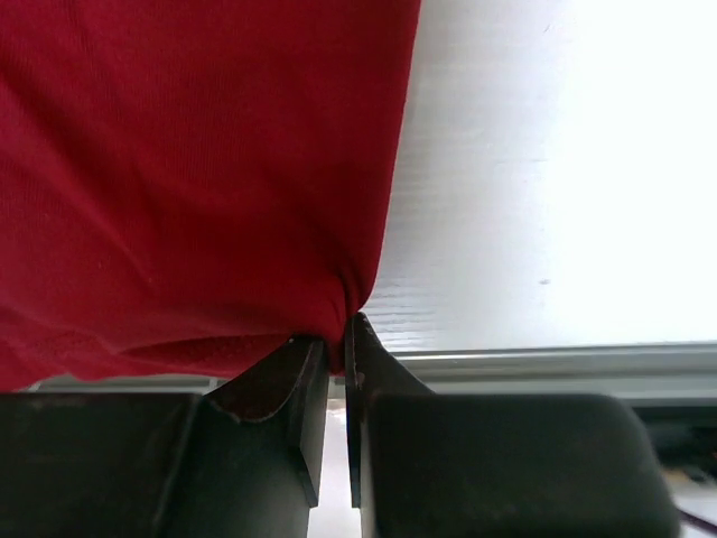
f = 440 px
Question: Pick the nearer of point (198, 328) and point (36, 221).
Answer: Point (36, 221)

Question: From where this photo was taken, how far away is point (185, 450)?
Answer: 1.3 in

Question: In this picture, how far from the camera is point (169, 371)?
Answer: 6.5 in

